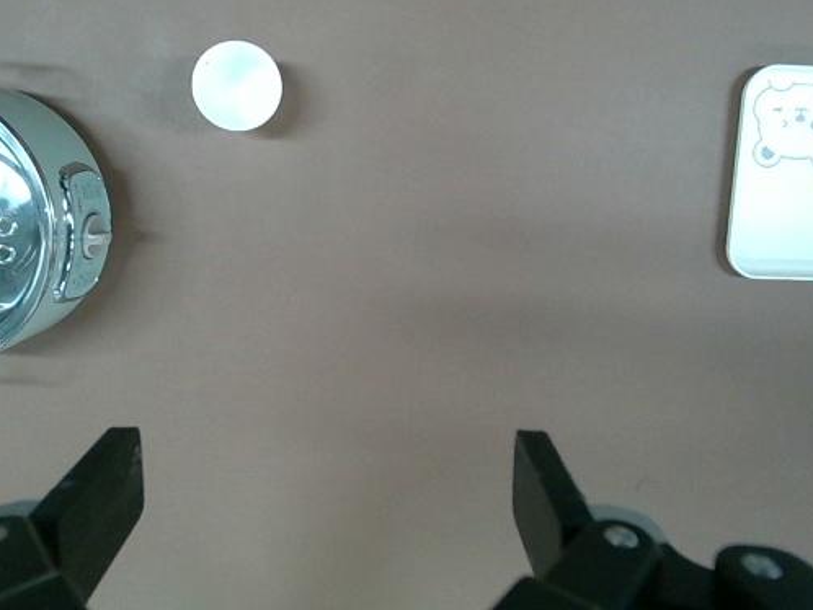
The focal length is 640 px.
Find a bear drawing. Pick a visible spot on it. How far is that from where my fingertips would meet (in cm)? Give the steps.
Where the fingertips would meet: pixel (327, 464), depth ~ 16.4 cm
Bear drawing: pixel (799, 116), depth ~ 65.0 cm
Ahead = object depth - fingertip depth = 65.0 - 16.4 = 48.6 cm
Right of the fingertips ~ 45.8 cm
Down from the fingertips ~ -17.5 cm
Distance = sqrt(ahead**2 + right**2 + down**2) = sqrt(48.6**2 + 45.8**2 + (-17.5)**2) = 69.0 cm
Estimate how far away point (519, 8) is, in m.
0.629
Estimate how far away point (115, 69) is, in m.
0.618
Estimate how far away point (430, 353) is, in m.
0.663
